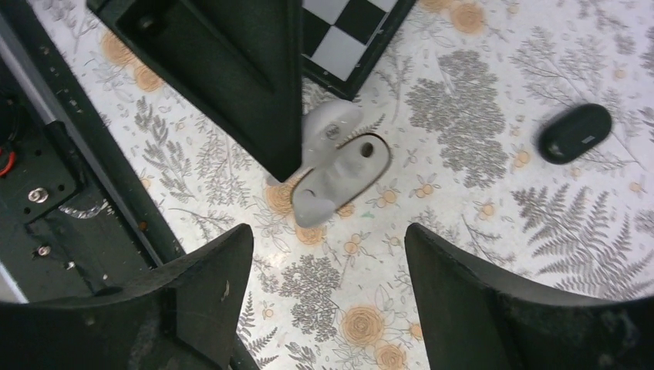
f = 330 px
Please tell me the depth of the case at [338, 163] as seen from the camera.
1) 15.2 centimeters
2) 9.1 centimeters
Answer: 1
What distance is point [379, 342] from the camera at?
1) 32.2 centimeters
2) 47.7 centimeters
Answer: 1
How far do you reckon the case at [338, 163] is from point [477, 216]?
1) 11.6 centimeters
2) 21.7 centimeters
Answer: 2
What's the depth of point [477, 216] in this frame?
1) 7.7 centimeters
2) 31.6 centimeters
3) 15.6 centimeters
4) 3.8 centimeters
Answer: 2
